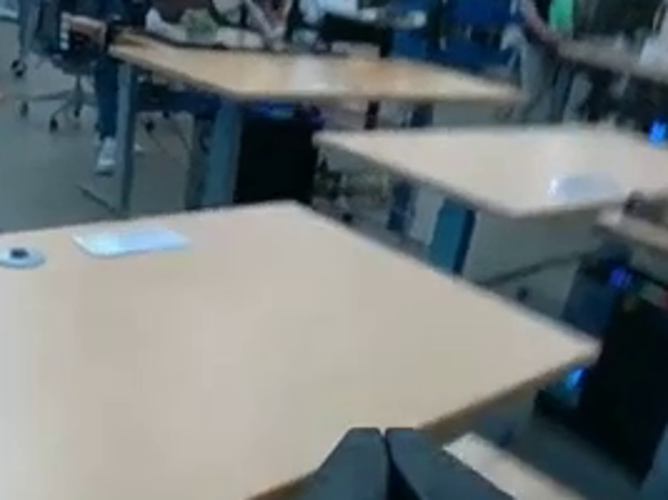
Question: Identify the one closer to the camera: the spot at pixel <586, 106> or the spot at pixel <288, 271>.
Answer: spot at pixel <288, 271>

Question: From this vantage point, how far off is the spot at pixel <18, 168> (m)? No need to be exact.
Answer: 4.1

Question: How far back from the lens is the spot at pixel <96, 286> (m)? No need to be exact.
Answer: 1.2

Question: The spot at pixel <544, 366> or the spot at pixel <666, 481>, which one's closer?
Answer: spot at pixel <544, 366>

